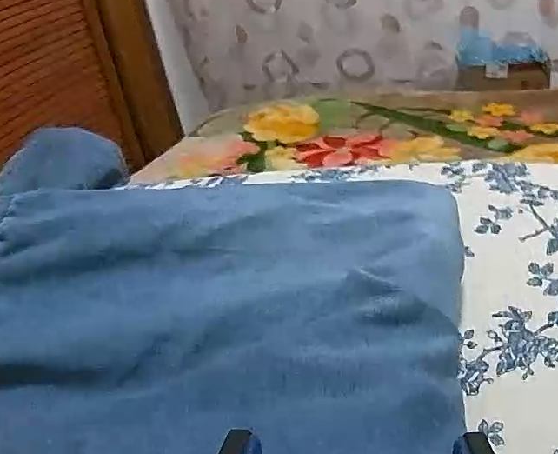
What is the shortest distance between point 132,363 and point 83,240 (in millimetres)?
97

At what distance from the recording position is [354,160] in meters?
1.123

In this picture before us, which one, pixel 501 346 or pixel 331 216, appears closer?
pixel 501 346

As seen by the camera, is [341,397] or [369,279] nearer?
[341,397]

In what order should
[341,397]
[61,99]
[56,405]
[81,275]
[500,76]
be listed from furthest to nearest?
[500,76]
[61,99]
[81,275]
[56,405]
[341,397]

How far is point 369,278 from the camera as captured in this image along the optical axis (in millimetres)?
223

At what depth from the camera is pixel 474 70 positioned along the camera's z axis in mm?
1733

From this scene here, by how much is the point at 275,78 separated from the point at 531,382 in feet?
7.171

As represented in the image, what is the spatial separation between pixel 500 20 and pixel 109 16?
1.377 metres

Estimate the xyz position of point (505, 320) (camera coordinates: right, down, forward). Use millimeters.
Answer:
(109, 44, 239)

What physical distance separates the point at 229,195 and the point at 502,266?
0.159 metres

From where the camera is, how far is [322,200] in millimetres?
290

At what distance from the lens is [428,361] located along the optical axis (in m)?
0.185

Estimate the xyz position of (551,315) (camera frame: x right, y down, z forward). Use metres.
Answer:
(0.132, 0.040, 0.233)

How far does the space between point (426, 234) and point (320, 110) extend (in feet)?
3.979

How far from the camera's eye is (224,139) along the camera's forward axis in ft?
4.490

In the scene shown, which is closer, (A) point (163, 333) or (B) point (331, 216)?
(A) point (163, 333)

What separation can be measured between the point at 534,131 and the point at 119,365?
111.6cm

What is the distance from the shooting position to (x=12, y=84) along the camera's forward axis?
109.9 centimetres

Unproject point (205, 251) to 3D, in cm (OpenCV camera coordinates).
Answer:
(-3.7, 1.2, 26.8)

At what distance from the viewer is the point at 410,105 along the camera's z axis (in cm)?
136.4

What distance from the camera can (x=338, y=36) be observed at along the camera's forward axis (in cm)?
206.9

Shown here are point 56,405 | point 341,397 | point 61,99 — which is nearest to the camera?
point 341,397
